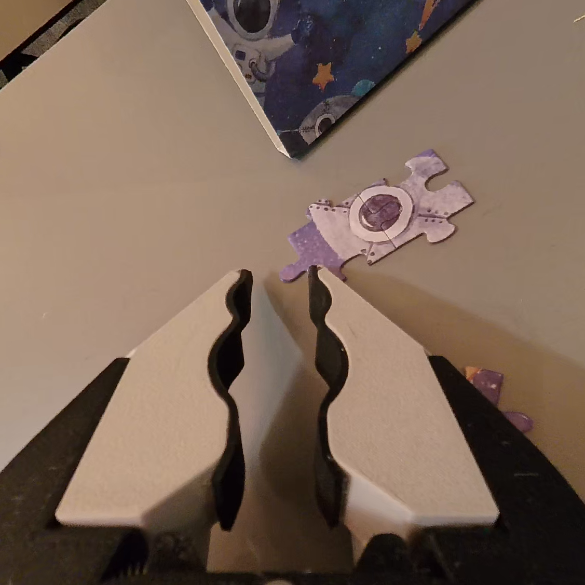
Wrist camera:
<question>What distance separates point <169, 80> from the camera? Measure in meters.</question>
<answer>0.203 m.</answer>
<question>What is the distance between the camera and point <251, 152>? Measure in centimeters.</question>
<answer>18.0 cm.</answer>
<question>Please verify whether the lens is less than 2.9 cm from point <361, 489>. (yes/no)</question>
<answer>No.</answer>
